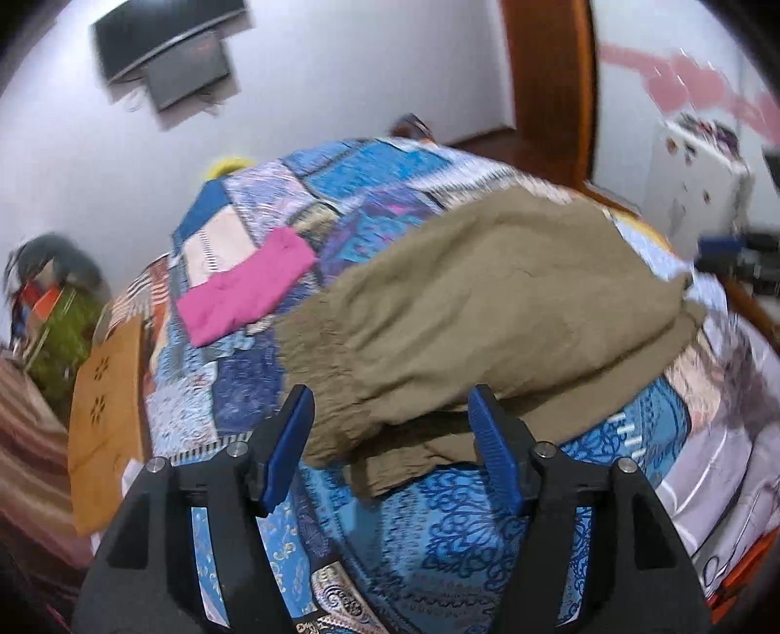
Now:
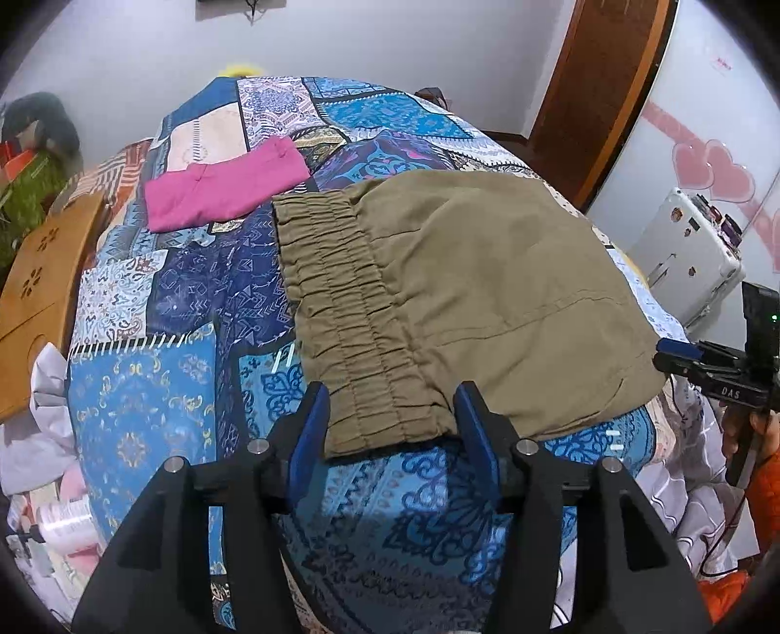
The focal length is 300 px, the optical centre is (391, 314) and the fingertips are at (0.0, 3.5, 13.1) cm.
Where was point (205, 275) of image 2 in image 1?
[254, 377]
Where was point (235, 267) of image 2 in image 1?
[275, 366]
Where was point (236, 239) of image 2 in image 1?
[269, 339]
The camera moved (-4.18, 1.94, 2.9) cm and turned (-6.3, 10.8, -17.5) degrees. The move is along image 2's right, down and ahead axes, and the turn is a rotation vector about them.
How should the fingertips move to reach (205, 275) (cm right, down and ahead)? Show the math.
Same point in image 1: (254, 377)
Lens distortion: too large to triangulate
Depth by eye ~ 26.2 cm
Right of the camera ~ -19.0 cm
Down from the camera ~ -3.9 cm
From the fingertips = (right, down, depth) - fingertips = (-19.0, -3.9, 26.2) - (0.0, 3.5, 13.1) = (-19.0, -7.4, 13.1) cm
Between the fingers? no
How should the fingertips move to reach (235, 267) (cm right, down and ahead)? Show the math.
Same point in image 1: (275, 366)
Lens distortion: too large to triangulate
Depth by eye ~ 22.8 cm
Right of the camera ~ -13.3 cm
Down from the camera ~ -4.0 cm
From the fingertips = (right, down, depth) - fingertips = (-13.3, -4.0, 22.8) - (0.0, 3.5, 13.1) = (-13.3, -7.5, 9.7) cm
Between the fingers? no
